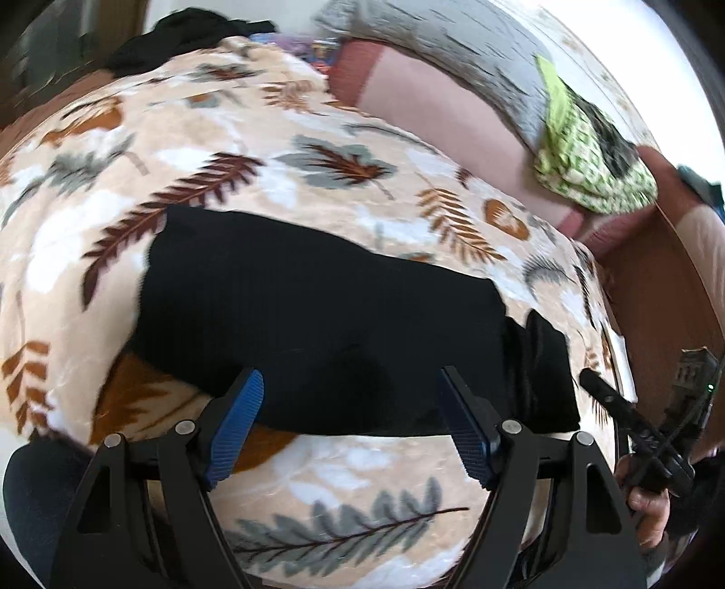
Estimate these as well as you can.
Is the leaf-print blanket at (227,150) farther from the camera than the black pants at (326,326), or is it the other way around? The farther one is the leaf-print blanket.
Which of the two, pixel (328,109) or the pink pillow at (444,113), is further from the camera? The pink pillow at (444,113) is the more distant one.
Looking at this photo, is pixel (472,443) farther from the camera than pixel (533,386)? no
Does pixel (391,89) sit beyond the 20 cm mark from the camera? yes
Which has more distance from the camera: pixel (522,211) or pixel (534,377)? That would be pixel (522,211).
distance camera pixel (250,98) 32.4 cm from the camera.
